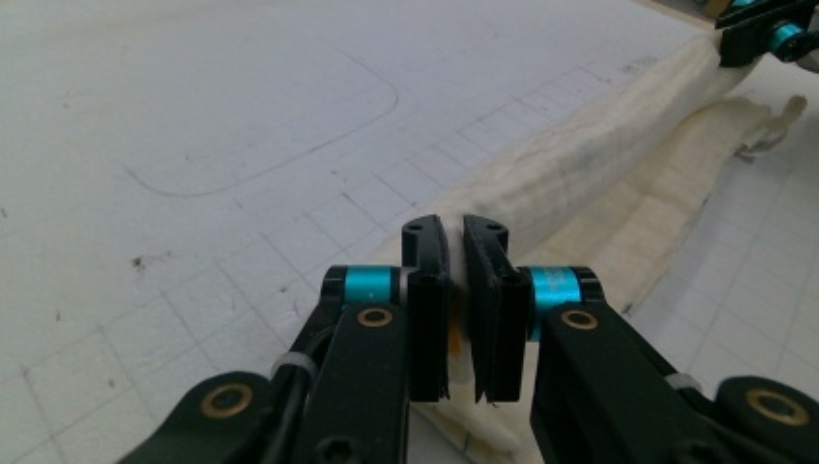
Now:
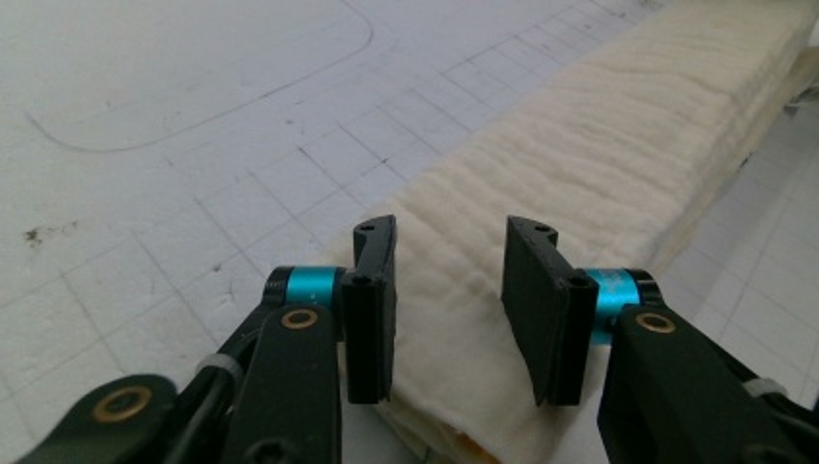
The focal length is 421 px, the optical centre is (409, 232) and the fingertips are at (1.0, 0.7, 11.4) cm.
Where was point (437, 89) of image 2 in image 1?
[454, 145]
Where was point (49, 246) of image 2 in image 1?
[150, 271]
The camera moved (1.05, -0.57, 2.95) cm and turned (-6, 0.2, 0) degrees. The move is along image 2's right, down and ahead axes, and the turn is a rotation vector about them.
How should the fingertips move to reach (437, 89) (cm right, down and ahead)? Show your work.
In image 1: (454, 145)
Lens distortion: small
With the camera's turn undone = (454, 145) rotated by (6, -0.2, 0) degrees = (454, 98)
Shift in x = 454 - 437 = 17 px
Pixels from centre = 454 - 409 = 45 px
Depth = (focal length * move right - pixels from centre * move ahead) / shift = (421 * 1.05 - 45 * 2.95) / 17 = (442.05 - 132.75) / 17 = 309.3 / 17 = 18.2 cm
Right of the camera = (x - centre x) * depth / focal length = (437 - 409) * 18.2 / 421 = 1.2 cm
Down from the camera = (y - centre y) * depth / focal length = (89 - 232) * 18.2 / 421 = -6.2 cm
From the fingertips = (right, down, depth) - fingertips = (1.2, -6.2, 18.2) - (1.0, 0.7, 11.4) = (0.2, -6.9, 6.8) cm
Between the fingers? no
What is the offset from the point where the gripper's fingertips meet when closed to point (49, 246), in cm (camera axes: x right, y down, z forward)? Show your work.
In image 1: (150, 271)
Lens distortion: small
With the camera's turn undone = (150, 271) rotated by (6, -0.2, 0) degrees = (149, 227)
Shift in x = 149 - 49 = 100 px
Pixels from centre = 149 - 409 = -260 px
Depth = (focal length * move right - pixels from centre * move ahead) / shift = (421 * 1.05 - (-260) * 2.95) / 100 = (442.05 - (-767)) / 100 = 1209.05 / 100 = 12.1 cm
Right of the camera ≈ -10.5 cm
Down from the camera ≈ 0.4 cm
From the fingertips = (right, down, depth) - fingertips = (-10.5, 0.4, 12.1) - (1.0, 0.7, 11.4) = (-11.5, -0.3, 0.7) cm
Between the fingers? no
